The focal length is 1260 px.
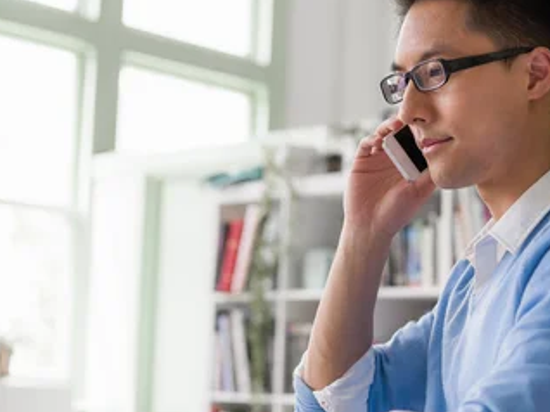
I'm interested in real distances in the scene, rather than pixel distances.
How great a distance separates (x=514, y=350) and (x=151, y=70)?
5.81 m

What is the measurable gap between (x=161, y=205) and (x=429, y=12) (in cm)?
490

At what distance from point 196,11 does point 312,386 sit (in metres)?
5.59

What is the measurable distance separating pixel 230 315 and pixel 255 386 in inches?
14.4

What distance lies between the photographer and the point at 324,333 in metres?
1.72

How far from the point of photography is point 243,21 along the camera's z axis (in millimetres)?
7323

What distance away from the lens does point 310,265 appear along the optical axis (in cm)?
544

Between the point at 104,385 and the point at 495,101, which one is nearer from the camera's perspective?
the point at 495,101

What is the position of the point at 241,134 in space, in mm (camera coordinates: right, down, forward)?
(-191, -408, 7166)

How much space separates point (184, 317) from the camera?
6197mm

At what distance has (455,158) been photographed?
60.7 inches

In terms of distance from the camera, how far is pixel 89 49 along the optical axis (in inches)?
255

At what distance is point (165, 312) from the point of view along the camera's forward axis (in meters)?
6.32

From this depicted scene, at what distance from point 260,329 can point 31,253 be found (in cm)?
144

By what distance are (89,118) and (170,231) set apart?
737 mm

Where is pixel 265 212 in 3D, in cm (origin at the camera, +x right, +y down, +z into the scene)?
(-4, 3, 548)

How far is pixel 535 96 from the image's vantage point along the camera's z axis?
1567 mm

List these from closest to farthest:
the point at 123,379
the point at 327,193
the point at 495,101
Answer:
the point at 495,101, the point at 327,193, the point at 123,379

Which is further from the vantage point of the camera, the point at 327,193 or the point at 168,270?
the point at 168,270

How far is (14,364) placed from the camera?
20.4ft

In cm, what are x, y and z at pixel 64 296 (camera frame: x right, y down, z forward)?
(-107, 46, 647)

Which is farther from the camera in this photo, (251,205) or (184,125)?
(184,125)

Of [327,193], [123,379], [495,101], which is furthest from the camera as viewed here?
[123,379]
